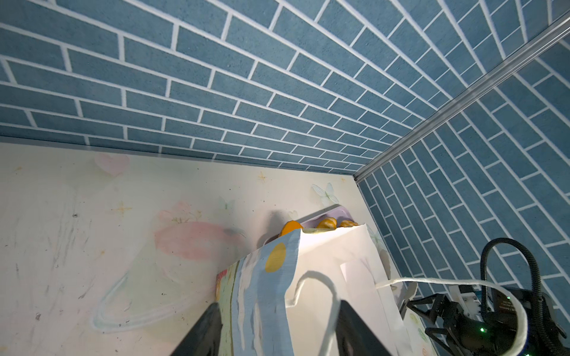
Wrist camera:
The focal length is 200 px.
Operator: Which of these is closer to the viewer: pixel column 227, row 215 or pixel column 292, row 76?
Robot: pixel column 292, row 76
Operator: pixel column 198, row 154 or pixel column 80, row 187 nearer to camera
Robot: pixel column 80, row 187
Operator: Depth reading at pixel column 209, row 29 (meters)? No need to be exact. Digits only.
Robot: 0.29
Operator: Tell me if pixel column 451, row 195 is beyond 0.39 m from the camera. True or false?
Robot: true
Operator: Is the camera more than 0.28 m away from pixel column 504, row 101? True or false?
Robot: true
